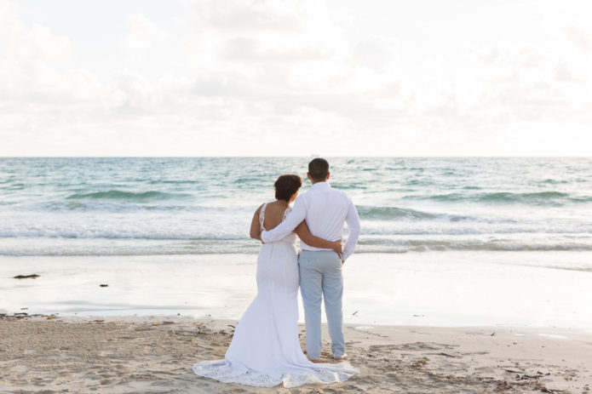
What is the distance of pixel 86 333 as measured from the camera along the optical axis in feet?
17.2

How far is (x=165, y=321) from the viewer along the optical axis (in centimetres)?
586

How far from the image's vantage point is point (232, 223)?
1594cm

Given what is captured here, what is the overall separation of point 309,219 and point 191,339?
6.07 ft

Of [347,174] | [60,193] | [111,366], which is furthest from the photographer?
[347,174]

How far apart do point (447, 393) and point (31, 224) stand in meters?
14.4

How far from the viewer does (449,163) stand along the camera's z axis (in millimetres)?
59375

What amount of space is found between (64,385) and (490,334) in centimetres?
411

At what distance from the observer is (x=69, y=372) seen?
13.6 feet

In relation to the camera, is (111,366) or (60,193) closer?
(111,366)

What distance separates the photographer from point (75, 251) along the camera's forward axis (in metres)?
11.1

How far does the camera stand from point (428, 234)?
47.8 ft

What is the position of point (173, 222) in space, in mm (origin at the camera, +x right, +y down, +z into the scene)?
(-3734, 778, 16109)

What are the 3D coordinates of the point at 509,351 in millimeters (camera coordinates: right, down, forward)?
(2027, 1470, 5016)

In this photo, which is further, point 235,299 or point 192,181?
point 192,181

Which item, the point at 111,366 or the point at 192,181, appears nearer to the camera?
the point at 111,366

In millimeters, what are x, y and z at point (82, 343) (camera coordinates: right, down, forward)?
(-1987, 1362, 4918)

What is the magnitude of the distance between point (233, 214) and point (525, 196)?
14.4 meters

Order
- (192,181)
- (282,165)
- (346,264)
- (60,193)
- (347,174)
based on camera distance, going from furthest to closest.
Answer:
1. (282,165)
2. (347,174)
3. (192,181)
4. (60,193)
5. (346,264)

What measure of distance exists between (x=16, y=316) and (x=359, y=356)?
3852mm

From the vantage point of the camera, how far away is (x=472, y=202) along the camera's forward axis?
78.0 feet

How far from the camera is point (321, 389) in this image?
3.88 meters

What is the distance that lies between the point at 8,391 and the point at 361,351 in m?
2.91
